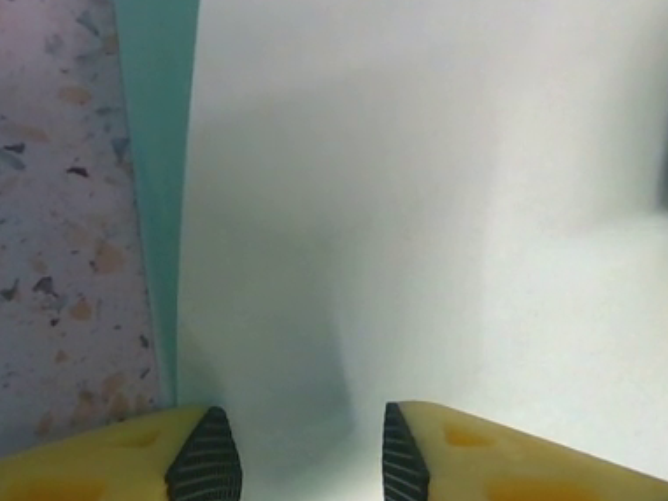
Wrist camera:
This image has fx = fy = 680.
Between the point at x=611, y=370 and the point at x=253, y=27, the greater distance from the camera belongs to the point at x=611, y=370.
The camera is separated from the point at x=146, y=105 by 7.8cm.
The distance from the camera to the point at x=277, y=251 is 9.0cm.
The z-distance from the camera to the point at x=81, y=400 is 8.4cm.
Seen from the camera, the point at x=176, y=218 lies at a depth of 8.3cm.
